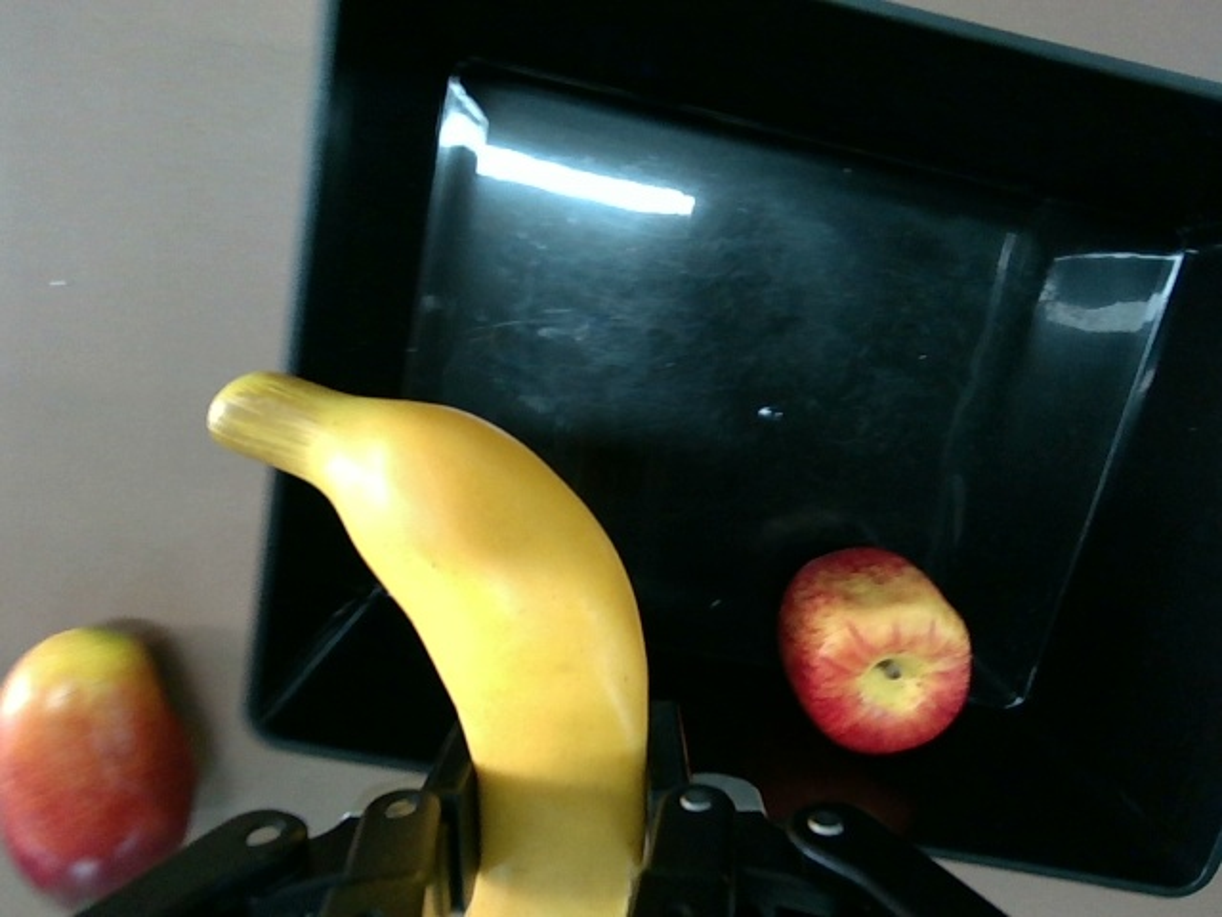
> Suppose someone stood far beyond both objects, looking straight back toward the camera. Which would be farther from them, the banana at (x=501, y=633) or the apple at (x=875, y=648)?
the banana
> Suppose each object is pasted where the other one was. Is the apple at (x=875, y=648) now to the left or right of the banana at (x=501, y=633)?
left
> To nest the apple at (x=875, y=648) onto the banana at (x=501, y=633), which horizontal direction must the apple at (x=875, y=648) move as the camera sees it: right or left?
left
